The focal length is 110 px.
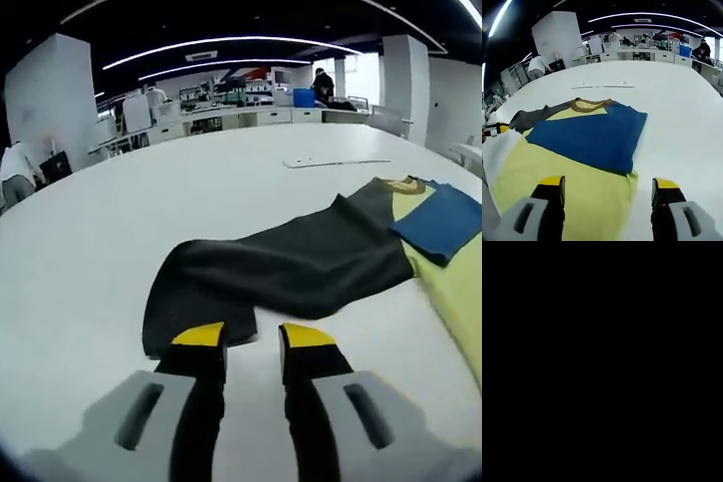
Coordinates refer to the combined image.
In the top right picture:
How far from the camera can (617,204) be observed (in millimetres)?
110

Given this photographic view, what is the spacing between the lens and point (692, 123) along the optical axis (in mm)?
186

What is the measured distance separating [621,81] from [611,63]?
49.8 centimetres

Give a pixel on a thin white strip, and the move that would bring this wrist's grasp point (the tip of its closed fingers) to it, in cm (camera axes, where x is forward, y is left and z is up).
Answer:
(601, 85), offset (30.3, 2.0, 21.1)

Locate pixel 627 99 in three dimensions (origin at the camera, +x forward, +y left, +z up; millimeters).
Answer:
(308, -74, 65)

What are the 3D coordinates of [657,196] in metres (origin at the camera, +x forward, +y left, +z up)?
(0.063, -0.046, -0.062)

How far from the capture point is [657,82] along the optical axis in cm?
37.5

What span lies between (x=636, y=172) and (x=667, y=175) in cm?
5.2

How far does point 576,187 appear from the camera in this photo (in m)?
0.141

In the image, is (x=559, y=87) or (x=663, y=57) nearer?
(x=559, y=87)

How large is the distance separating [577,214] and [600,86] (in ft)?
1.372

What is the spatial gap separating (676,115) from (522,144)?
43.2 cm

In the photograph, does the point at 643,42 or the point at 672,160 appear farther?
the point at 643,42

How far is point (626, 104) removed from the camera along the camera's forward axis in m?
0.286

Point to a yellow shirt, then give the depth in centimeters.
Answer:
(576,191), 13.6 centimeters

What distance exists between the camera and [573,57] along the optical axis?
2411 mm

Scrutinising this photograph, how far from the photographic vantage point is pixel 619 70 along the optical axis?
1.872ft

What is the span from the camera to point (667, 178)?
0.122 meters

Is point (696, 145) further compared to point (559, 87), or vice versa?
point (559, 87)

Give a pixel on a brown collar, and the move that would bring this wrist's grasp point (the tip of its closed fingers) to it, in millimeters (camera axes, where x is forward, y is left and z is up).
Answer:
[588,104], offset (195, 56, 116)
